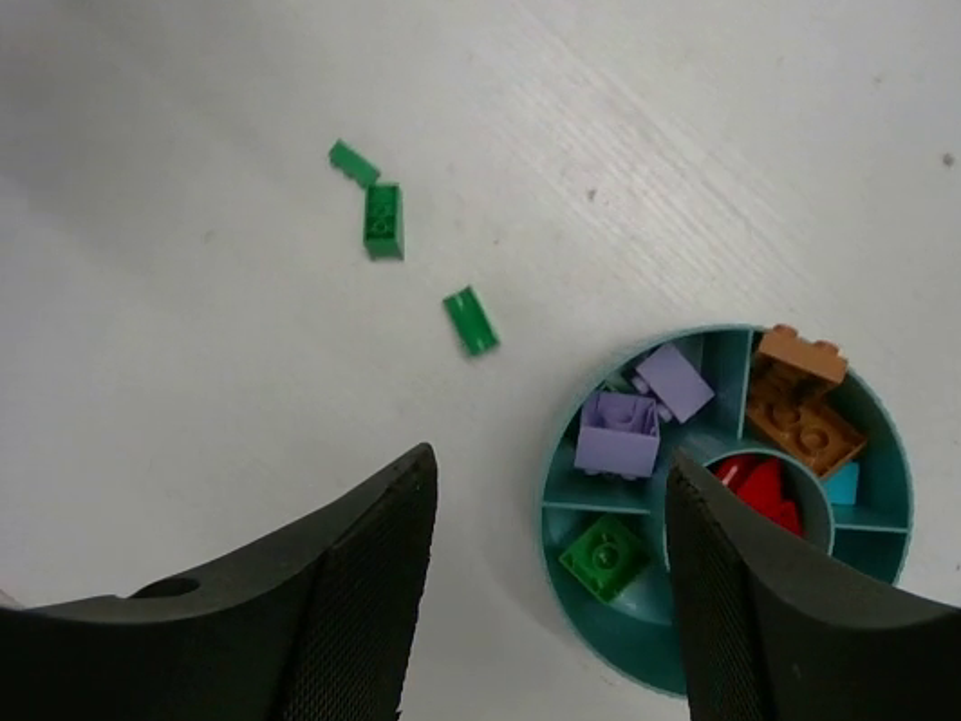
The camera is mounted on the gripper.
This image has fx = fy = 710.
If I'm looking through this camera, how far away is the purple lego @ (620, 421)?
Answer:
291mm
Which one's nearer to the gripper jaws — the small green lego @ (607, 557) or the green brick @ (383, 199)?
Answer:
the small green lego
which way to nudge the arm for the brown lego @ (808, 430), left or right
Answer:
right
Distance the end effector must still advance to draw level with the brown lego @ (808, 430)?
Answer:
99mm
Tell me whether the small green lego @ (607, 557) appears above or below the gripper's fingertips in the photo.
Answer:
below
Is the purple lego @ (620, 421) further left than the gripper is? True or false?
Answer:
false
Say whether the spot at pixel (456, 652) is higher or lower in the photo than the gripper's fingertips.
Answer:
lower
